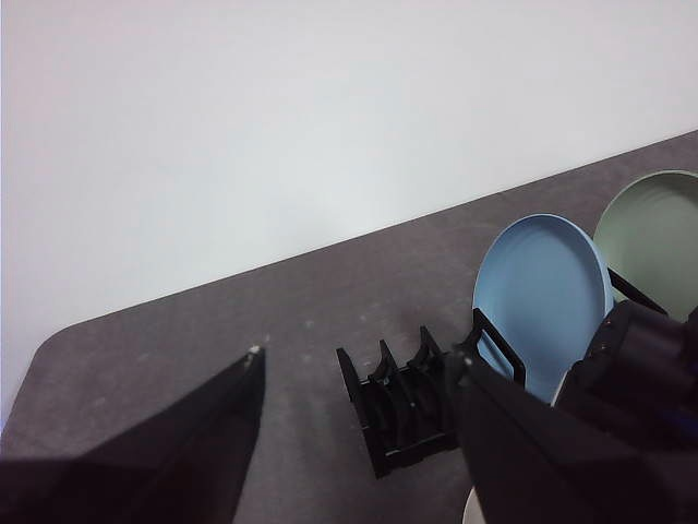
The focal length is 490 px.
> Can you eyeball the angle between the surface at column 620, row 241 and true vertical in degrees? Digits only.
25
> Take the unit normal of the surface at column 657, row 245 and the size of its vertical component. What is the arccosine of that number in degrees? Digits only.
62
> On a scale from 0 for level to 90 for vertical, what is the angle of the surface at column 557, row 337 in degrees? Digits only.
61
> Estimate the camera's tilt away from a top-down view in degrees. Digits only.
56
